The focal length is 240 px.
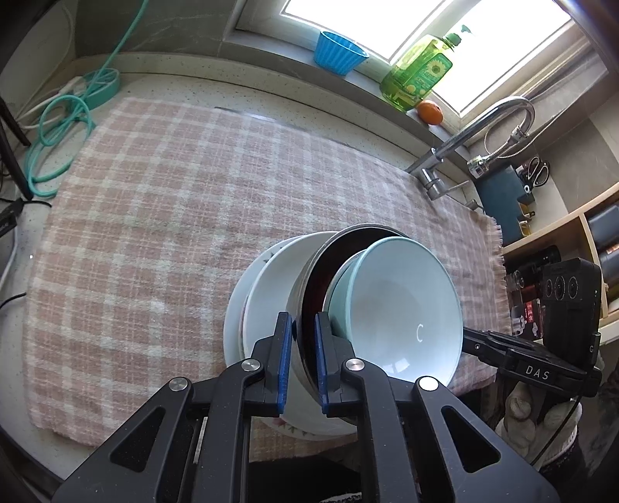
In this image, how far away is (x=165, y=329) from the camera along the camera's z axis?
173 millimetres

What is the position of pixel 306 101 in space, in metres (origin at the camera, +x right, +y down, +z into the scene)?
(0.002, -0.320, 0.415)

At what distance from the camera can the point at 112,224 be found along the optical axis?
17.5 centimetres

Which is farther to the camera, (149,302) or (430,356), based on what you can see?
(149,302)

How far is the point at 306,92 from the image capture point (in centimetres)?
39.3

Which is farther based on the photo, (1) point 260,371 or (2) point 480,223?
(2) point 480,223

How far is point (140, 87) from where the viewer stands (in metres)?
0.268

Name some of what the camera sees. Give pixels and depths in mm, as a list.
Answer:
- pale green bowl [402,309]: 157 mm
- pink checked cloth [174,216]: 206 mm
- steel bowl [309,279]: 133 mm

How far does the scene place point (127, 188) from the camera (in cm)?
19.1

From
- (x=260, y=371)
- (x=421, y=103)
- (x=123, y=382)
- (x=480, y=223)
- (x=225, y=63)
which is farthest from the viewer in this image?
(x=480, y=223)

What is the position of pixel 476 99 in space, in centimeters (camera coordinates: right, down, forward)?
(56.7, -52.1, 49.7)

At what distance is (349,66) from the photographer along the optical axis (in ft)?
1.164

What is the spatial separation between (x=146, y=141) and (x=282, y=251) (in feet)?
0.730

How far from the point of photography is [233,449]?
4.3cm

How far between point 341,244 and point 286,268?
0.175 feet

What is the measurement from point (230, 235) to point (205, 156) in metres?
0.106

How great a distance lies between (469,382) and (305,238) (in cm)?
42.9

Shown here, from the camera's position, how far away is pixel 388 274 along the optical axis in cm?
15.3
